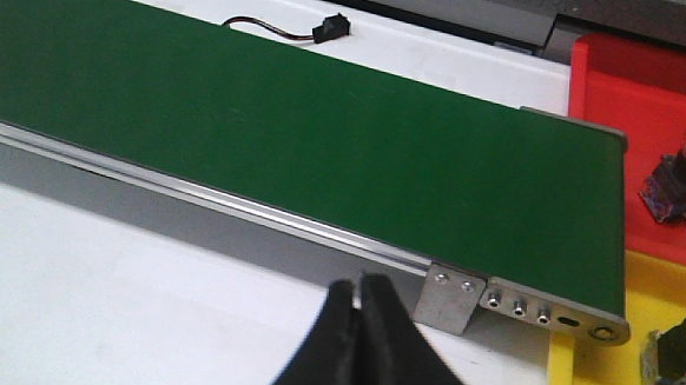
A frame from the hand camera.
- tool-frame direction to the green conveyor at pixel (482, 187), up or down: down
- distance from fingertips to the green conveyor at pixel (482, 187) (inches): 10.6
